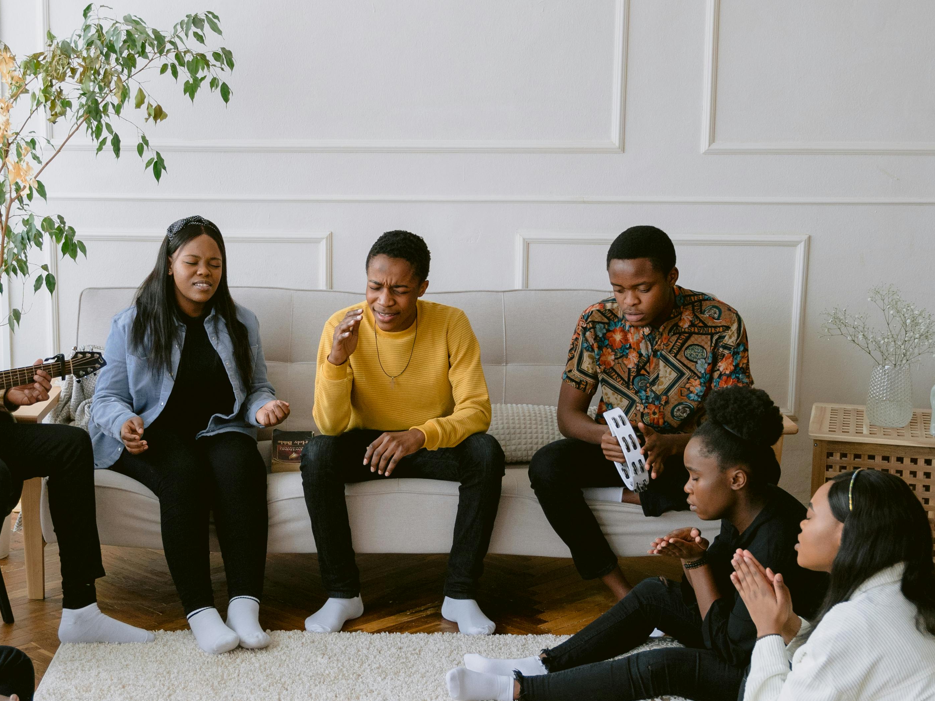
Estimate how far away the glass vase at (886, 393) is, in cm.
363.3
